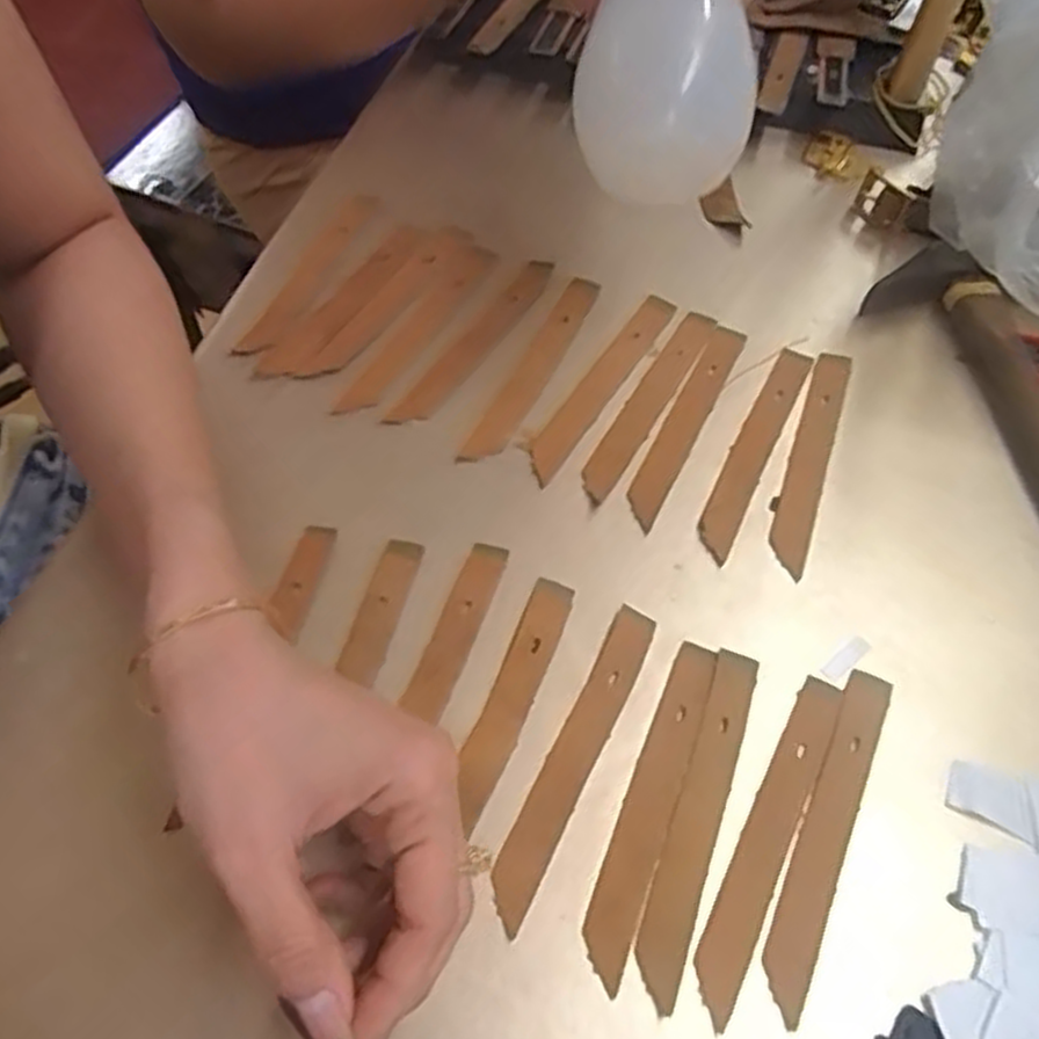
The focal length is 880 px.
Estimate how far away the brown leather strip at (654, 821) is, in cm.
32.0
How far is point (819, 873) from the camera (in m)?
0.312
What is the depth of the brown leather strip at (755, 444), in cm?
40.5
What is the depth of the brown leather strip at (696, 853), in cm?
31.6
